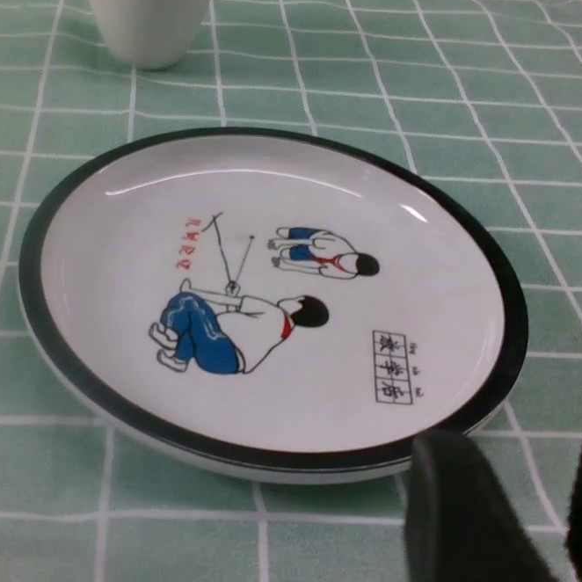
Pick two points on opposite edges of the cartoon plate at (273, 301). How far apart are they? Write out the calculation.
Actual size ≈ 18.5 cm
Opposite edges: (19, 265), (526, 346)
Apparent size = √((526 - 19)² + (346 - 265)²) = 513 px
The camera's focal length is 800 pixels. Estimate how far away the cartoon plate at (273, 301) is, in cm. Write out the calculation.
Depth = focal length × actual size / apparent size = 800 × 18.5 / 513 = 28.8 cm
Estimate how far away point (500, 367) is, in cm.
27.5
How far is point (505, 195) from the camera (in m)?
0.393
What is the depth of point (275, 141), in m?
0.368
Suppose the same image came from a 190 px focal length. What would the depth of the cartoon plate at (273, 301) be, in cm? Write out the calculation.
Depth = focal length × actual size / apparent size = 190 × 18.5 / 513 = 6.9 cm
